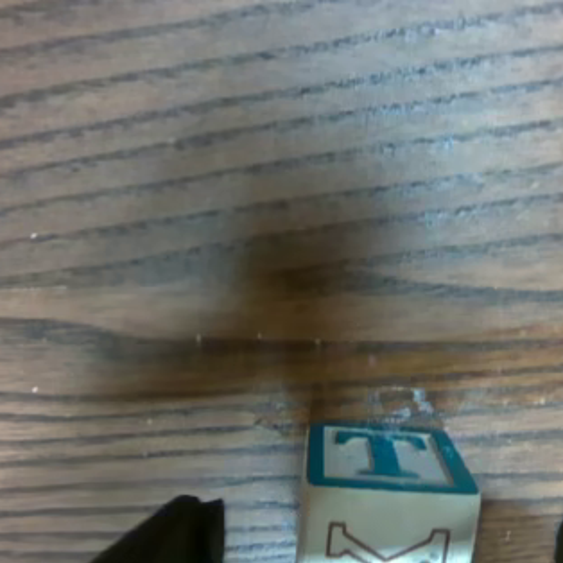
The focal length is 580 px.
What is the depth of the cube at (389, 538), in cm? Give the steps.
True size ≈ 2.7 cm
Edges: (300, 532), (474, 544)
Size in pixels = √((474 − 300)² + (544 − 532)²) = 174 px
Distance from the camera = focal length × true size / size in pixels = 580 × 2.7 / 174 = 9.0 cm
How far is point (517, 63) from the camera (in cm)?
11.3
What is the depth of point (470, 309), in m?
0.121
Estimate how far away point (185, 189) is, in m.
0.113
